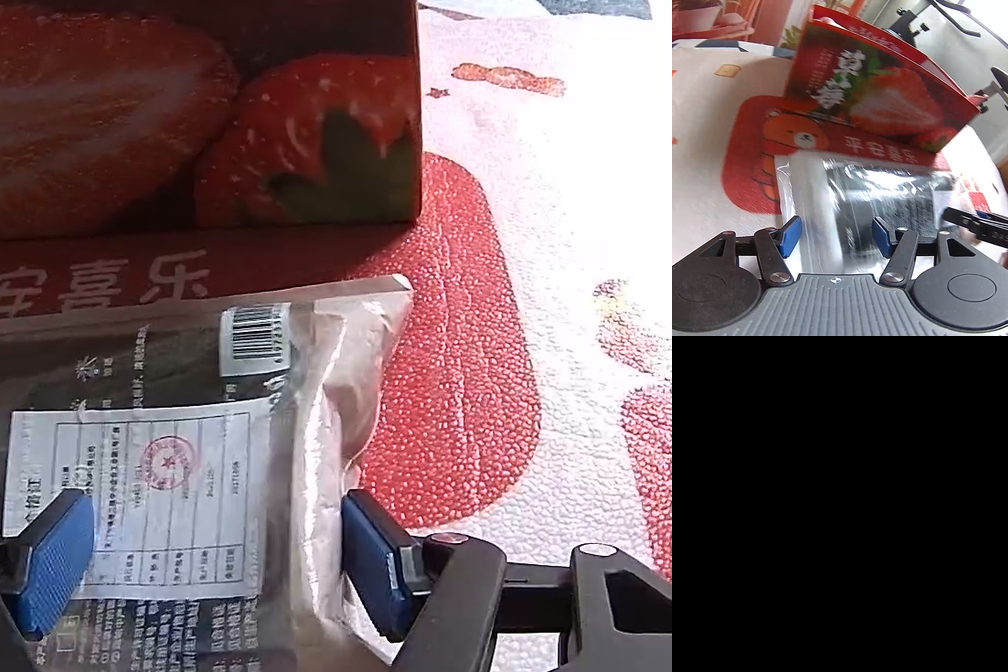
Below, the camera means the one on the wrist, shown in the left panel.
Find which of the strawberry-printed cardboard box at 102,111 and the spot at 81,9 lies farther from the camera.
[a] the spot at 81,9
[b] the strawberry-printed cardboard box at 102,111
[b]

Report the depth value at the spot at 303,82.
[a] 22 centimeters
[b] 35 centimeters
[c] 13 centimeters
[a]

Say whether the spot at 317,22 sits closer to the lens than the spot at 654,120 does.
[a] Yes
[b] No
[a]

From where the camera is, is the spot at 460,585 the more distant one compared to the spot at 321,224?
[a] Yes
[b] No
[b]

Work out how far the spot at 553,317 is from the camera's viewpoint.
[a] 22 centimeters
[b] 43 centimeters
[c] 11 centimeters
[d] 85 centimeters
[a]

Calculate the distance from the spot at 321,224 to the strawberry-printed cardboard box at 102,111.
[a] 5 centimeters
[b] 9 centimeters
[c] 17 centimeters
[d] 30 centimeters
[b]

